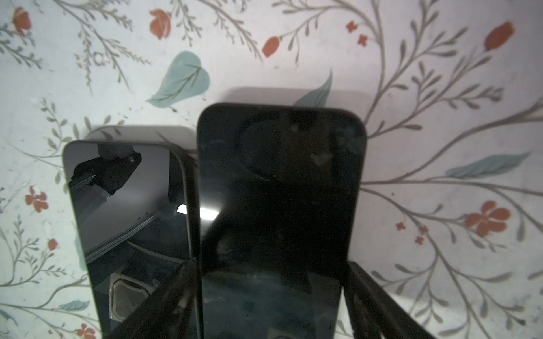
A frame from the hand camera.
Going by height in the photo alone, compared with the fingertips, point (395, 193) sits higher.
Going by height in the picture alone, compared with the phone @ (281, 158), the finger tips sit lower.
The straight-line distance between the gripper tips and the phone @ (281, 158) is 5.5cm.
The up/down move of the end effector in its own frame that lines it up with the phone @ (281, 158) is 5.4cm up.
